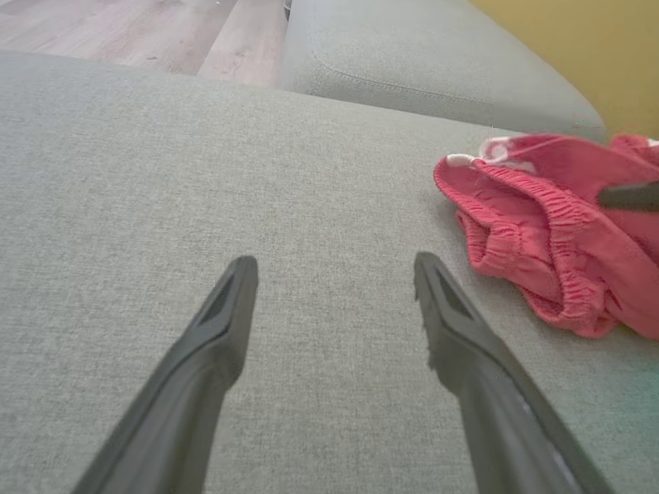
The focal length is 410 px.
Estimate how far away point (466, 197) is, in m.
0.257
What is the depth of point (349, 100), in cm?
61.0
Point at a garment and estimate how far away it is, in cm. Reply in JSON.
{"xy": [589, 247], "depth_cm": 21.1}
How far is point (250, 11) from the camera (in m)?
1.879
